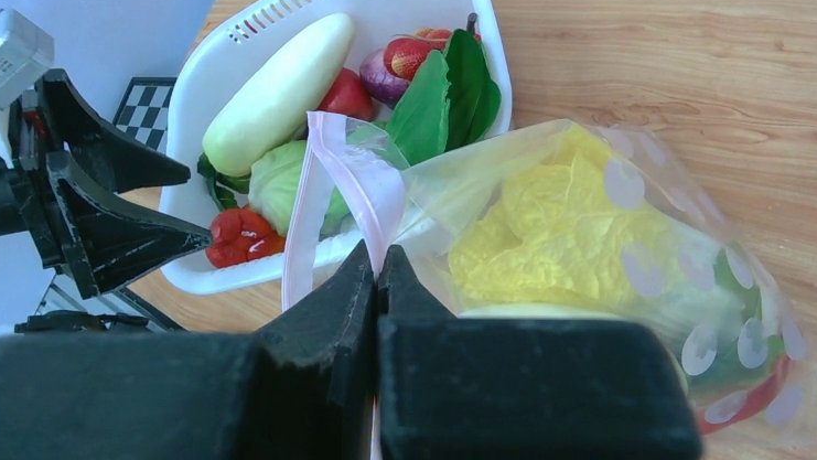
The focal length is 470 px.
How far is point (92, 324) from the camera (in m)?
0.53
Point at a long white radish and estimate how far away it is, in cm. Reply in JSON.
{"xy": [262, 115], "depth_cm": 45.7}
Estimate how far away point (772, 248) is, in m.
0.33
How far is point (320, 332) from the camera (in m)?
0.08
